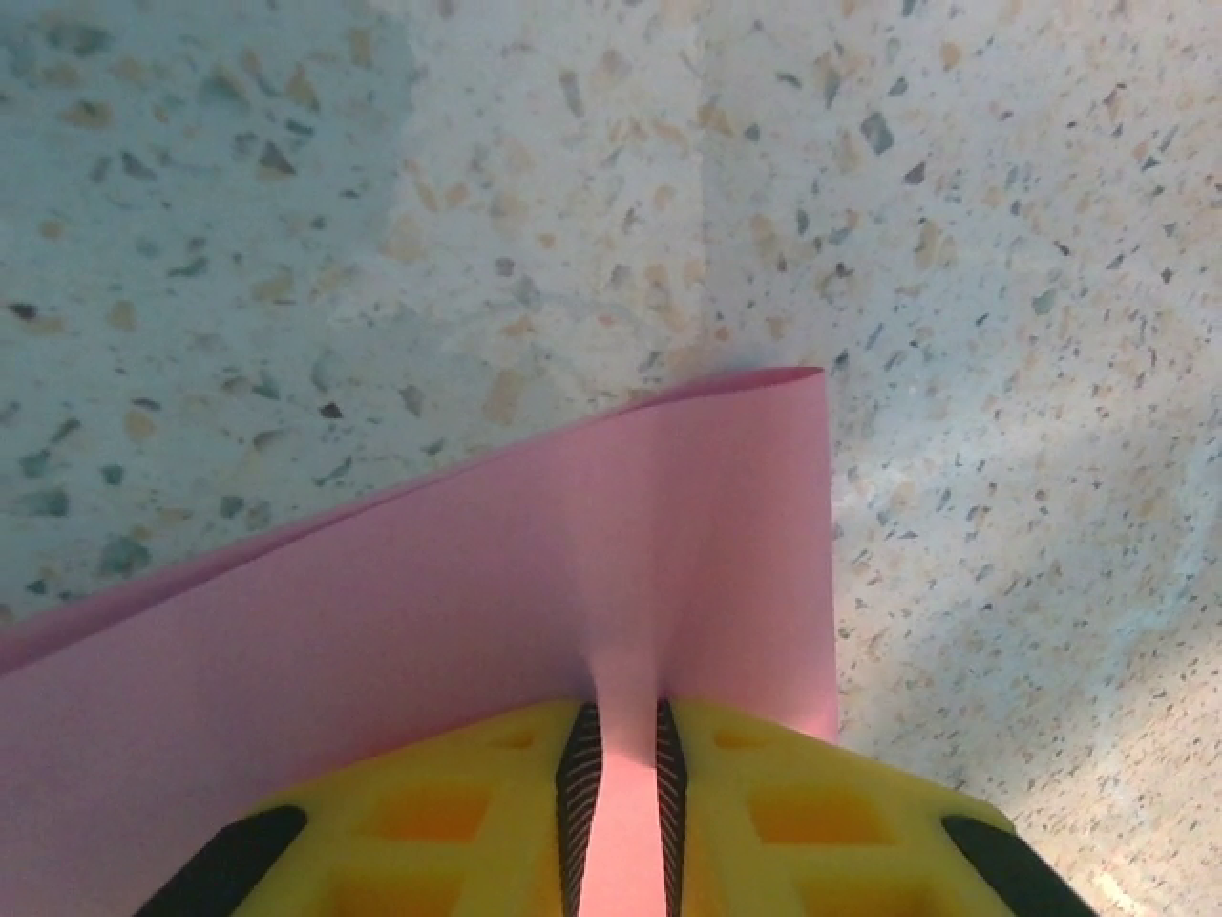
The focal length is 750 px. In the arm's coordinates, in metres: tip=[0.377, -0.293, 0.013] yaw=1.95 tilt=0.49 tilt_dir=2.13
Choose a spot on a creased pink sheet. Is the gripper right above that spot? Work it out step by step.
Creased pink sheet: pixel (634, 554)
Going straight down, the gripper lands at: (619, 728)
Offset right in the image ≈ 0.001 m
Offset up in the image ≈ 0.025 m
Image right, in the arm's axes = (cos(yaw), sin(yaw)) = (cos(1.95), sin(1.95)) = (-0.370, 0.929)
Image up, in the arm's axes = (-sin(yaw), cos(yaw)) = (-0.929, -0.370)
Move = offset right × image right + offset up × image up = 0.001 × (-0.370, 0.929) + 0.025 × (-0.929, -0.370) = (-0.024, -0.008) m
New position = tip + move = (0.377, -0.293) + (-0.024, -0.008) = (0.353, -0.301) m
Length of the move = √((-0.024)² + (-0.008)²) = 0.025 m
Lined up (within 0.02 m)? 0.025 ≥ 0.02, so no
